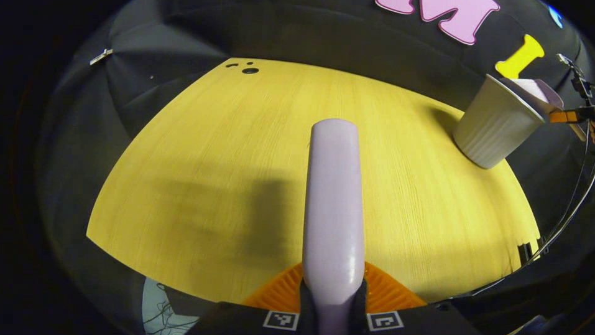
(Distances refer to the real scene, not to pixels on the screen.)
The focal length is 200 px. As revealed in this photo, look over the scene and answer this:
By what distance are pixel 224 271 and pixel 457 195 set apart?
45.1 centimetres

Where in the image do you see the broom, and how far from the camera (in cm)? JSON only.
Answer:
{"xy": [333, 206], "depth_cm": 11.2}

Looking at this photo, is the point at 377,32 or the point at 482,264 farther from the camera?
the point at 377,32

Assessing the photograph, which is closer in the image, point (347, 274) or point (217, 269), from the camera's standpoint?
point (347, 274)

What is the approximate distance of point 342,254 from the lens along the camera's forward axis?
9.8 centimetres

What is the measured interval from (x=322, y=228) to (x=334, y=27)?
24.89 inches

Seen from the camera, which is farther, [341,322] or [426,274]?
[426,274]

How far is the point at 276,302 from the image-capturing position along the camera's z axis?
80mm

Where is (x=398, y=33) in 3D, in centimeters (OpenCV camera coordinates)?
(28.0, -46.9, 41.4)

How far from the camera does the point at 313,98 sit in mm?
472

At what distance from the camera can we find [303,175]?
12.44 inches

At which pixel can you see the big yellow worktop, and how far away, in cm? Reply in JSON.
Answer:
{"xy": [232, 170], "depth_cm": 31.0}

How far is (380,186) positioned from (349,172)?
0.736 ft

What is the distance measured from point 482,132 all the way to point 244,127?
568 mm

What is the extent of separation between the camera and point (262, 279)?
20.6 cm

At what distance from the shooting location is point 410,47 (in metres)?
0.441

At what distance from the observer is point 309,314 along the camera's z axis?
6.8 centimetres

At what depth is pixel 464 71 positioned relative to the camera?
16.74 inches

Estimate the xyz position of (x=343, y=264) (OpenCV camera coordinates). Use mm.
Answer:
(23, 60, 95)

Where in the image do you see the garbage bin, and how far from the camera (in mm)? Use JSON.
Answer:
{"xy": [497, 130], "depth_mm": 289}
